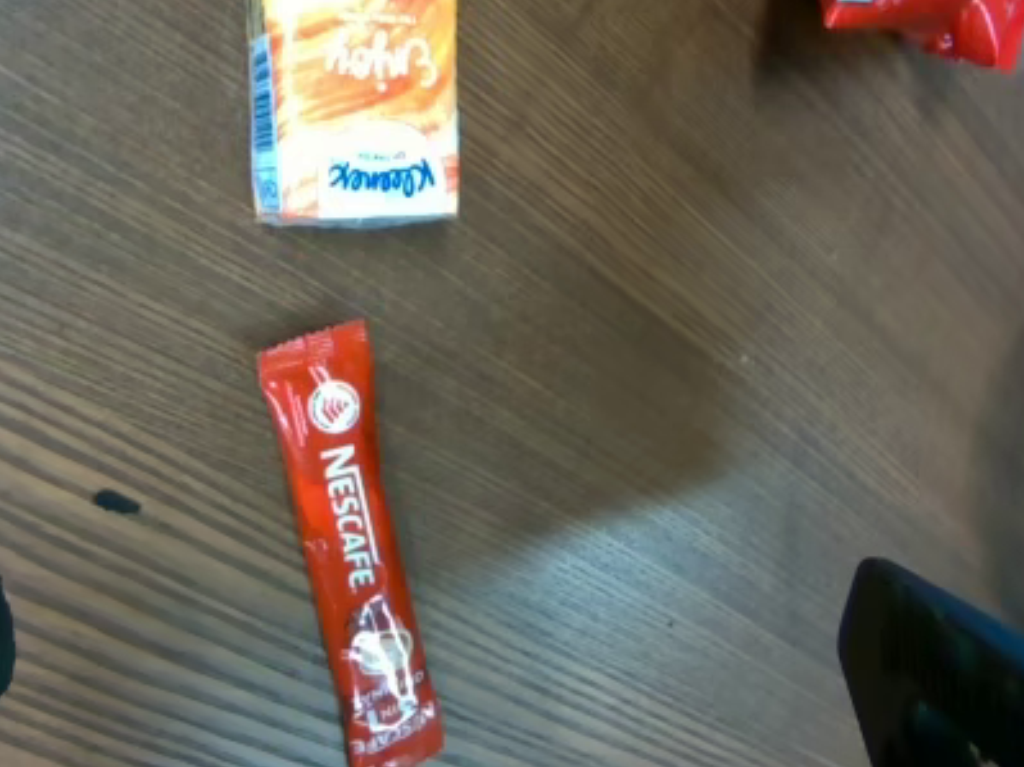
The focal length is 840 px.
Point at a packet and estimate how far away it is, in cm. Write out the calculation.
Pixel: (355, 114)
Opposite edges: (253, 75), (456, 72)
Size in pixels = √((456 − 253)² + (75 − 72)²) = 203 px
True size ≈ 5.3 cm
Depth = focal length × true size ÷ size in pixels = 840 × 5.3 ÷ 203 = 21.9 cm
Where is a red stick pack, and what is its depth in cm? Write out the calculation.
Pixel: (314, 370)
Opposite edges: (306, 560), (394, 542)
Size in pixels = √((394 − 306)² + (560 − 542)²) = 90 px
True size ≈ 2.7 cm
Depth = focal length × true size ÷ size in pixels = 840 × 2.7 ÷ 90 = 25.2 cm
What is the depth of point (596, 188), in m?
0.284
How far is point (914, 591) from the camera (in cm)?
8.3
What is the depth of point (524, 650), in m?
0.297
